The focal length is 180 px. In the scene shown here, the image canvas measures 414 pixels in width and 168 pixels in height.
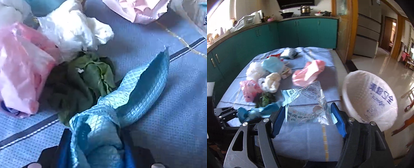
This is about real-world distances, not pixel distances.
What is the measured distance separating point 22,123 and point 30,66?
0.055 meters

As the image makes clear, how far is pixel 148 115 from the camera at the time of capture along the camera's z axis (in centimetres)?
15.4

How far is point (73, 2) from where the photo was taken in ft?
0.563

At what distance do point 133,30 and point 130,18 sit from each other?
2.7 cm

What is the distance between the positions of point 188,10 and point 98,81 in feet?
1.374

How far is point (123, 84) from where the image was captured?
13.8 cm

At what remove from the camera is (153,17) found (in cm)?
21.9

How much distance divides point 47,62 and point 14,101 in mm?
39

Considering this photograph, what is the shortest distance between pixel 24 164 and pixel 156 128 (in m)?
0.110

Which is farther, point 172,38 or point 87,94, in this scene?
point 172,38

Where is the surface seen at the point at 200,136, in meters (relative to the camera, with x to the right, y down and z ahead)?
(0.090, 0.048, 0.145)

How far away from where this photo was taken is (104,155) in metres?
0.103

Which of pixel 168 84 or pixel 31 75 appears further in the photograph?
pixel 168 84

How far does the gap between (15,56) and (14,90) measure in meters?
0.022

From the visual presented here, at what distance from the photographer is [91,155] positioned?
0.103 metres

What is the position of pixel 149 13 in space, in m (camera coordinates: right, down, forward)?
(0.059, -0.090, 0.214)

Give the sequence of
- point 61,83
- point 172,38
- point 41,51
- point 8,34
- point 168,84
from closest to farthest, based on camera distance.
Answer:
point 8,34, point 41,51, point 61,83, point 168,84, point 172,38

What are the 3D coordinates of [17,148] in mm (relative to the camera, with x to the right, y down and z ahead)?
(-67, 50, 124)

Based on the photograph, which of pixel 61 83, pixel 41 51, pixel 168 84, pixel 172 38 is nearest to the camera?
pixel 41 51

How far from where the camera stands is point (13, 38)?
4.46 inches

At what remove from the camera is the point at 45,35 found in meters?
0.153

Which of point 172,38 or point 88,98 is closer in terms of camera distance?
point 88,98

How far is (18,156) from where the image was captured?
120 millimetres
